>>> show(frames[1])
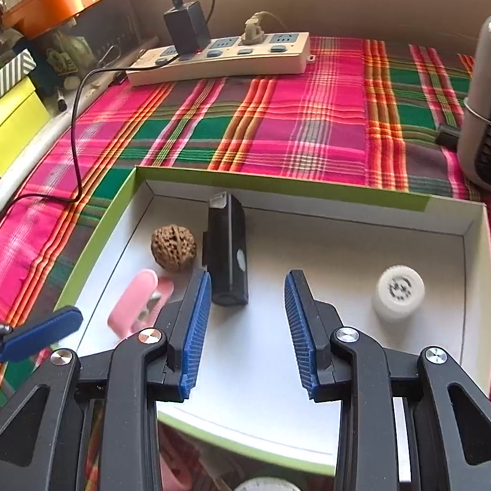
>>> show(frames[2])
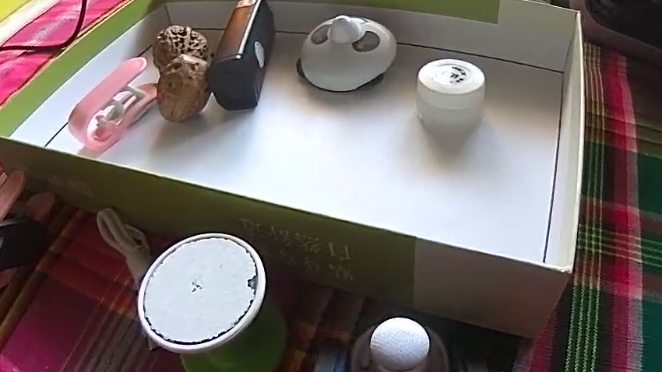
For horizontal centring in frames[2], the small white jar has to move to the left.
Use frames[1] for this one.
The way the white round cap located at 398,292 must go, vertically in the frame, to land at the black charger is up.
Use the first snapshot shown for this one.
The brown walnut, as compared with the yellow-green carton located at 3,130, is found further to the right in the image.
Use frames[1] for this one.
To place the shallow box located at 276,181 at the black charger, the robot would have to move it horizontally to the left in the image.
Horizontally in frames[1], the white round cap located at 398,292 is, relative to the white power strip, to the right.
